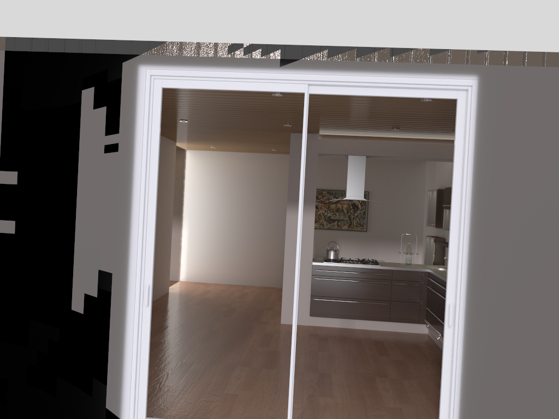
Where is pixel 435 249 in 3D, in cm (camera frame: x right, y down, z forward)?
(238, 61, 740)

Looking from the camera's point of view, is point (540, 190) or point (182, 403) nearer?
point (540, 190)

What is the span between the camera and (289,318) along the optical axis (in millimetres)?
6842

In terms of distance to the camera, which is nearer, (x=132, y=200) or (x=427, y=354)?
(x=132, y=200)

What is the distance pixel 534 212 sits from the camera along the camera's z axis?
3254 mm

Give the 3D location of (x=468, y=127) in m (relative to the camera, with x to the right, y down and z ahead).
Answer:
(1.29, -0.56, 3.30)

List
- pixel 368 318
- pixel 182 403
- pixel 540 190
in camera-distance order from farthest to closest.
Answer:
pixel 368 318, pixel 182 403, pixel 540 190

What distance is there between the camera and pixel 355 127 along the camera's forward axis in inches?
241

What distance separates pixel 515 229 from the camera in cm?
326

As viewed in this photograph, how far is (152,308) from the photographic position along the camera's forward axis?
7.37 m

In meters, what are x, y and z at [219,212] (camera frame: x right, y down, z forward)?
(-1.23, 0.06, 9.88)

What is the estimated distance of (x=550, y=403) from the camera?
325 cm

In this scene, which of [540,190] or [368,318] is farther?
[368,318]

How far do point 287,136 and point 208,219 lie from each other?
3.41 meters

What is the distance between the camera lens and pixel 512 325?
327 cm

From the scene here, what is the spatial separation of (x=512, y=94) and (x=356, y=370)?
10.2 feet

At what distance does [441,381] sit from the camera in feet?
11.0

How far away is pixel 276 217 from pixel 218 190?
51.5 inches

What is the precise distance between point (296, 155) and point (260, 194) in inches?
122

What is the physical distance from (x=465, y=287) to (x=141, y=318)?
2285 millimetres

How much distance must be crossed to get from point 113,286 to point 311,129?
3.69 meters

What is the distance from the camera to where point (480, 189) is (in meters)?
3.28

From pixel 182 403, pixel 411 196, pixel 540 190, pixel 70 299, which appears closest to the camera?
pixel 540 190
